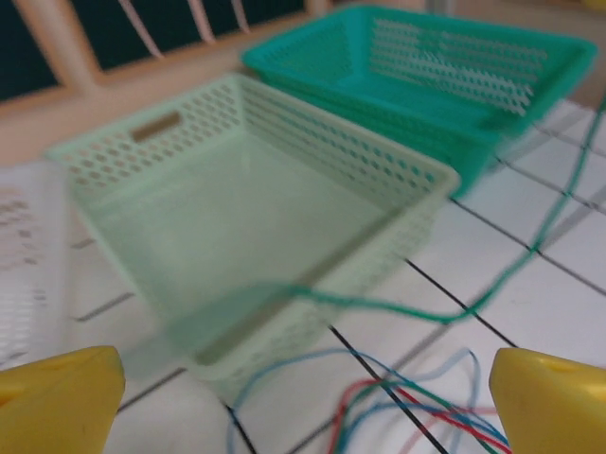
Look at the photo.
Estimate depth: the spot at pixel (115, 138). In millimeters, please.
About 422 millimeters.
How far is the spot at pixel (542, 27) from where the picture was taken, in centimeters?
About 56.7 centimeters.
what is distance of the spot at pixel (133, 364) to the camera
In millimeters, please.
About 299 millimeters.
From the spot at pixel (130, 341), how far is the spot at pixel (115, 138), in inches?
About 9.3 inches.
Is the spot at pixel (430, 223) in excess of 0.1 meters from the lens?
Yes.
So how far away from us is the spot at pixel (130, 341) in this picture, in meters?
About 0.314 meters.
